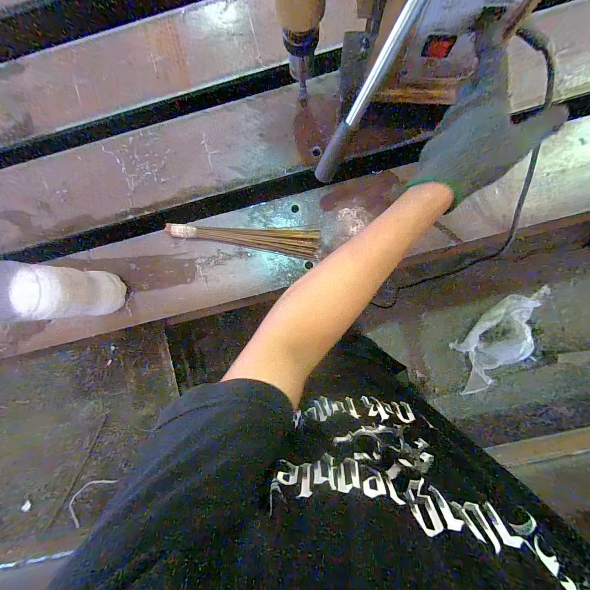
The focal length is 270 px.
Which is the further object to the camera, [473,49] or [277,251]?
[277,251]

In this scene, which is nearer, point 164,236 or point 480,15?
point 480,15

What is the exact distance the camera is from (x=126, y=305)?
473mm

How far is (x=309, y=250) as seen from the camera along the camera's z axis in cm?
45.9

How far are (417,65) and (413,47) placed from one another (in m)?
0.020

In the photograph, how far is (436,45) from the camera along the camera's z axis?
0.316 m

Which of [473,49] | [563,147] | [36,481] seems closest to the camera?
[36,481]

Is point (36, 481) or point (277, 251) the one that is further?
point (277, 251)

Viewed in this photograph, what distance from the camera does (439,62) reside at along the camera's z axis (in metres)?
0.327

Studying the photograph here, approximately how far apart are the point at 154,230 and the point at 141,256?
50mm

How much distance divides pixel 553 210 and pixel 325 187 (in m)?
0.376

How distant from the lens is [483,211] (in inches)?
17.76

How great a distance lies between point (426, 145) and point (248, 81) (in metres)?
0.325

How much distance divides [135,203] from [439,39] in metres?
0.493

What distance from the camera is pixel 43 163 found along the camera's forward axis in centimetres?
46.7

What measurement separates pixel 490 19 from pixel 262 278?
40.9 centimetres

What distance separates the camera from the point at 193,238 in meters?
0.462

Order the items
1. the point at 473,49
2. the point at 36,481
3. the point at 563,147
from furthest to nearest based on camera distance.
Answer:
the point at 563,147, the point at 473,49, the point at 36,481

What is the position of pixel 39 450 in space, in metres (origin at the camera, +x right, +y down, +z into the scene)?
(-0.257, 0.156, 0.275)

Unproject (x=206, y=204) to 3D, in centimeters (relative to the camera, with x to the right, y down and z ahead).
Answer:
(-15.2, -15.5, 46.9)

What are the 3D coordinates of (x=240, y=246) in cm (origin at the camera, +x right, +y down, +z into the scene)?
(-9.2, -8.2, 46.7)

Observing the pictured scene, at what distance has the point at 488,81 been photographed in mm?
321

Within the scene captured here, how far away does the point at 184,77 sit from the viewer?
0.479m
